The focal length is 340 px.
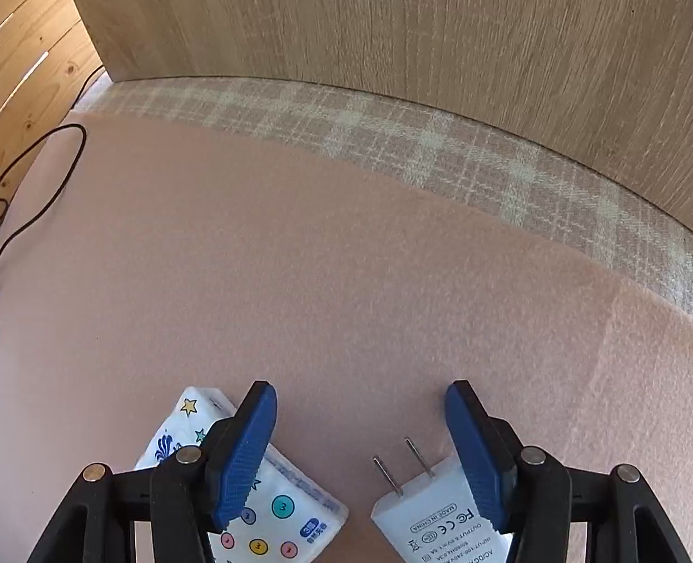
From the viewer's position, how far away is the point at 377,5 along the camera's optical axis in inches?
5.11

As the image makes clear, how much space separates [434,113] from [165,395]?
198mm

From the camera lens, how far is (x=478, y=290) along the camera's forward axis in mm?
129

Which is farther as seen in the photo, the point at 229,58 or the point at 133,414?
the point at 229,58

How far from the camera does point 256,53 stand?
0.616ft

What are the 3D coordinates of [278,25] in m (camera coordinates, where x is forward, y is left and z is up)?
(0.162, 0.042, 0.154)

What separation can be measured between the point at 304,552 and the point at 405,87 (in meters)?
0.22

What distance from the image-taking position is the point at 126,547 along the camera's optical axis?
0.05m

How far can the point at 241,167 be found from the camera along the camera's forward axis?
0.18 meters

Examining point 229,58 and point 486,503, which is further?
point 229,58

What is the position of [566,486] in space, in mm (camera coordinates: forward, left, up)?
(56, -50, -46)

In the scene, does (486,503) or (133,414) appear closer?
(486,503)

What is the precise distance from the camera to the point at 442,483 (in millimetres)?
96

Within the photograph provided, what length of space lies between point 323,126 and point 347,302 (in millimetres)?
101

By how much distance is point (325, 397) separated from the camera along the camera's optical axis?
0.417 feet

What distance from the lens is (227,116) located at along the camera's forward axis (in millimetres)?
197

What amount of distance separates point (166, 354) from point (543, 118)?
218mm

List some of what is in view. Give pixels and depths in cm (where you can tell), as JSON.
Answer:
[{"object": "oak-veneer panel", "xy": [441, 24], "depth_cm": 12.5}, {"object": "tissue pack", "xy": [251, 514]}]
